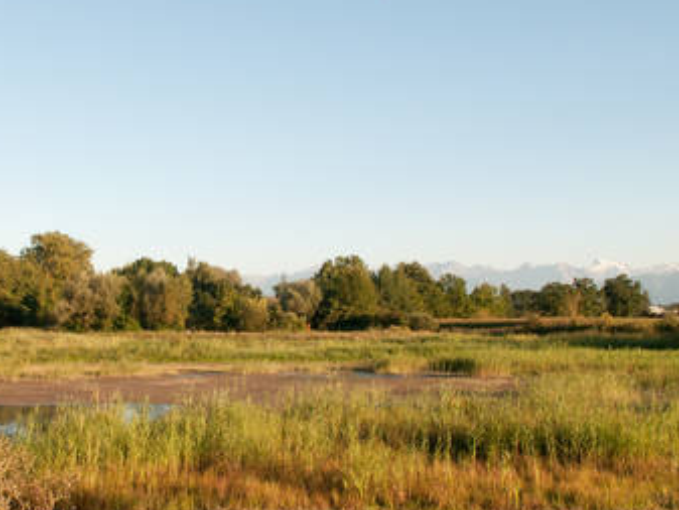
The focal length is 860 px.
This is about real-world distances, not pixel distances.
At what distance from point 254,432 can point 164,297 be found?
5785 centimetres

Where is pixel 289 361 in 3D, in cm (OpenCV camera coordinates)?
(-197, 406, 3285)

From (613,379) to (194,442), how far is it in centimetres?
1085

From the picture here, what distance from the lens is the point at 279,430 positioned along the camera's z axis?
10.4 meters

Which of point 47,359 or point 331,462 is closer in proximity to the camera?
point 331,462

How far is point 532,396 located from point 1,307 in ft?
195

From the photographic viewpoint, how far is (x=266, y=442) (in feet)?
32.9

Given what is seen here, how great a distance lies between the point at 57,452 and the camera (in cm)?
905

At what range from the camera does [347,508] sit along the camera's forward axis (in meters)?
8.15

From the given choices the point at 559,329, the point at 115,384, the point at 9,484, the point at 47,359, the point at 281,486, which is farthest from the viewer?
the point at 559,329

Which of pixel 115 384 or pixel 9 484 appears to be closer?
pixel 9 484

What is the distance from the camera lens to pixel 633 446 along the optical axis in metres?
10.4

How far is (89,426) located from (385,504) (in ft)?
12.2

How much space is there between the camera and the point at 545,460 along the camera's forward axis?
1024cm

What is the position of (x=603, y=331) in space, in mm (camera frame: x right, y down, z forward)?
(14074, 4139, 49576)

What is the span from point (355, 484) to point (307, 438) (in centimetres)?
188

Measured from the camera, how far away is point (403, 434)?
36.9 ft

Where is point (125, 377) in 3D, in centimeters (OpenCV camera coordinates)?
(-636, 367, 2508)

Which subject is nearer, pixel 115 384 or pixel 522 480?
pixel 522 480

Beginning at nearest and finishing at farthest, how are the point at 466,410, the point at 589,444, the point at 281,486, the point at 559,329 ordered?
the point at 281,486, the point at 589,444, the point at 466,410, the point at 559,329

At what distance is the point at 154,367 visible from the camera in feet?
96.1

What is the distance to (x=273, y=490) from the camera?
8.58m

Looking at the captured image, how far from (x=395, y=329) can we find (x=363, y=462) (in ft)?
181
